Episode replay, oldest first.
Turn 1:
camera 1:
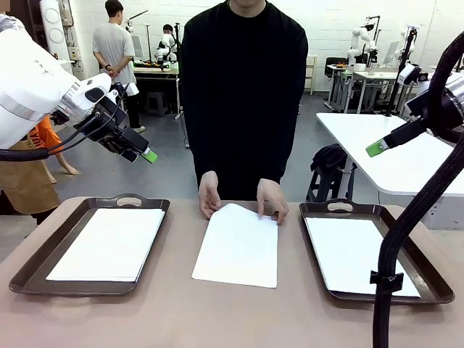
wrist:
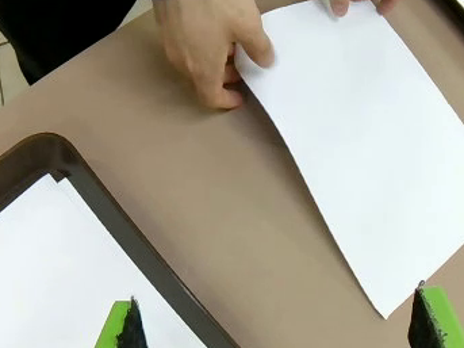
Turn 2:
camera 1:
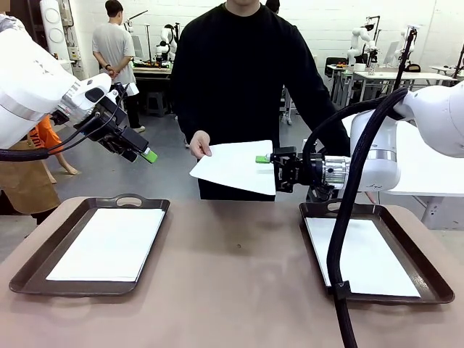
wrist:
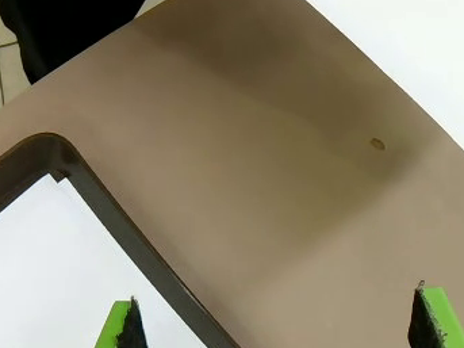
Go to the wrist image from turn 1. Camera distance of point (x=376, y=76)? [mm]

approx. 484 millimeters

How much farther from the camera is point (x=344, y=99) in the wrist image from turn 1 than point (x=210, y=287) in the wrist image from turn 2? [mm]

70 millimeters

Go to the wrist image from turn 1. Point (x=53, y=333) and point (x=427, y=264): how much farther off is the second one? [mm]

approx. 86 millimeters

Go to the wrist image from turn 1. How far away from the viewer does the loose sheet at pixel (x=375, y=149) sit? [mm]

approx. 462 millimeters

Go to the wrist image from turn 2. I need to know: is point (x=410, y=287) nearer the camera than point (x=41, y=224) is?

no

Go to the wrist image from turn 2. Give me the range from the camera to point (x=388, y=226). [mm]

approx. 445 millimeters

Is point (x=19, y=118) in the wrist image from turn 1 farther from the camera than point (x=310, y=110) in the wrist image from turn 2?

no

